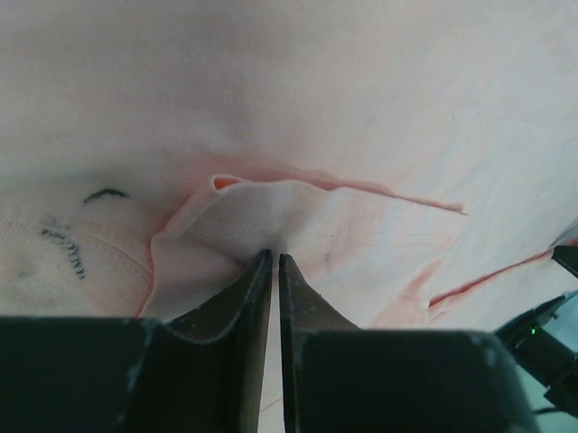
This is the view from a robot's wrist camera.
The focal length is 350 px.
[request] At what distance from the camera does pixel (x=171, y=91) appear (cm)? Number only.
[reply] 9.9
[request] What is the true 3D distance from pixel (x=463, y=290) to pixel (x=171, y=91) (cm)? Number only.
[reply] 29.1
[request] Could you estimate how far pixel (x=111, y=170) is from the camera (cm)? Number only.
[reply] 10.1
